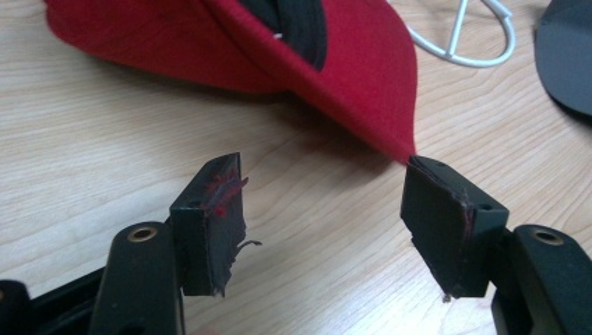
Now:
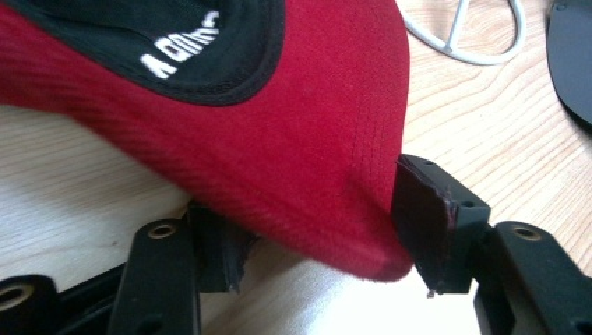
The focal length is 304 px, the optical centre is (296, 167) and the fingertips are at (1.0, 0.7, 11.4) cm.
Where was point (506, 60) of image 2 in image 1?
[498, 64]
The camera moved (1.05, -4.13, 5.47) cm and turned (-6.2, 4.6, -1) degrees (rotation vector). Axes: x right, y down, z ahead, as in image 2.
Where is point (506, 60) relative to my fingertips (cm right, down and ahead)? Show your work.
Same point in image 1: (498, 64)
Lens distortion: small
Without the rotation = (498, 64) rotated by (6.2, -4.6, 1) degrees = (474, 35)
Disparity in x = 474 - 506 = -32 px
Pixels from centre = 474 - 296 = 178 px
Depth = (focal length * move right - pixels from centre * move ahead) / disparity = (304 * 1.05 - 178 * 5.47) / (-32) = (319.2 - 973.66) / (-32) = -654.46 / (-32) = 20.5 cm
Right of the camera: about 14.3 cm
Down from the camera: about -7.3 cm
From the fingertips = (right, down, depth) - fingertips = (14.3, -7.3, 20.5) - (1.0, 0.7, 11.4) = (13.3, -8.0, 9.1) cm
Is that point where the fingertips would close? no
